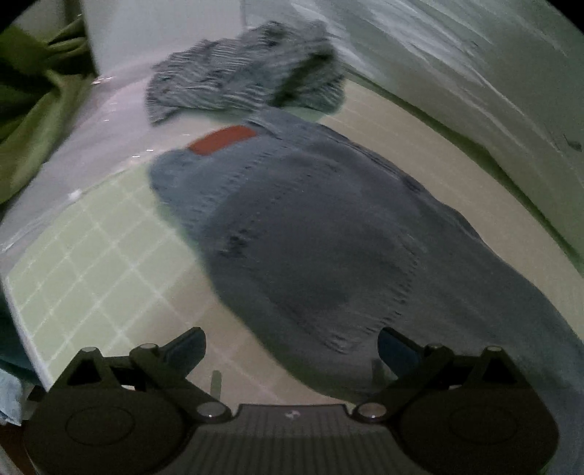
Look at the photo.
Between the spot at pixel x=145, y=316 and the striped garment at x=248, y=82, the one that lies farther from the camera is the striped garment at x=248, y=82.
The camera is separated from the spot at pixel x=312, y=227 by 208 millimetres.
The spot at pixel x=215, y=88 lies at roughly 287 millimetres from the camera.
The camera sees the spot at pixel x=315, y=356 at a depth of 175 millimetres.
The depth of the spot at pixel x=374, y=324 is 183 millimetres.
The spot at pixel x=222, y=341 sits 191 millimetres from the camera.
